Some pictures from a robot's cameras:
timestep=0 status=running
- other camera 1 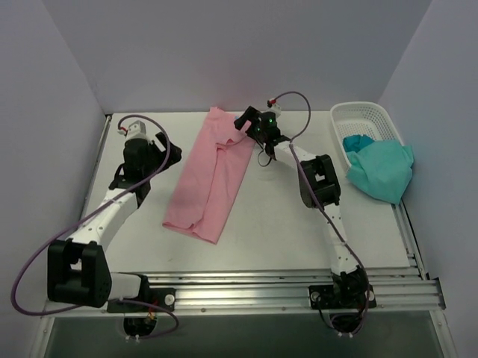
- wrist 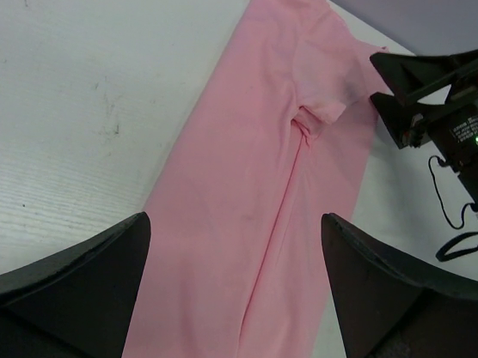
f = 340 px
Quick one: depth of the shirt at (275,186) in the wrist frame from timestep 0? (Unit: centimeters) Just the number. 38.1
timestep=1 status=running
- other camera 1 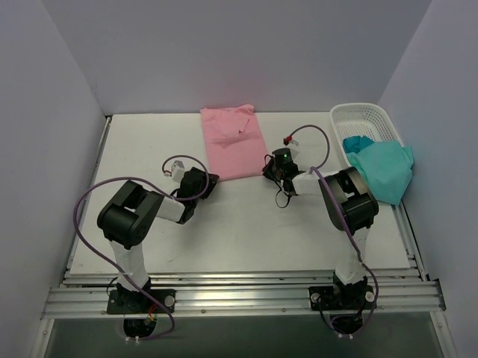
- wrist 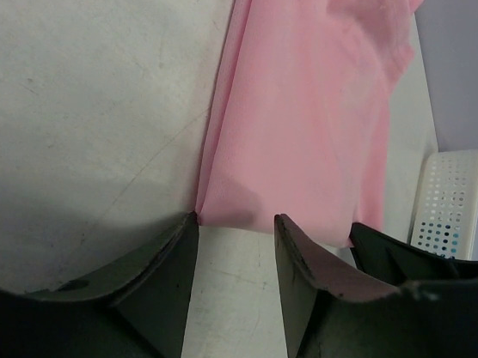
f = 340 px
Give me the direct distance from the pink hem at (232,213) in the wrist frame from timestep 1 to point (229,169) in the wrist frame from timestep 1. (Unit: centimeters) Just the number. 2.1
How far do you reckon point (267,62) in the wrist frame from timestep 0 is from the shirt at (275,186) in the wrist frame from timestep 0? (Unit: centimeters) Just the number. 15.0
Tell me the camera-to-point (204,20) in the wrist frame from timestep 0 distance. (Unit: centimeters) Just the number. 37.1
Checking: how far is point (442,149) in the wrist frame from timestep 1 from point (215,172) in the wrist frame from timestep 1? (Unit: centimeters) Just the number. 72.8
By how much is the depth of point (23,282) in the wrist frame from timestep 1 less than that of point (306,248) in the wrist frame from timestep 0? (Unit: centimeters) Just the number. 28.6
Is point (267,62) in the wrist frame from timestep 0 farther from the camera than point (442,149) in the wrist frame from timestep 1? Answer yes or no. no
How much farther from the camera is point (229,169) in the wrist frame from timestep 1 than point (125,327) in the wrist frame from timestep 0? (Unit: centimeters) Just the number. 3.4
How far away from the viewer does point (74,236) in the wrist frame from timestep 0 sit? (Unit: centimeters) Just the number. 27.5
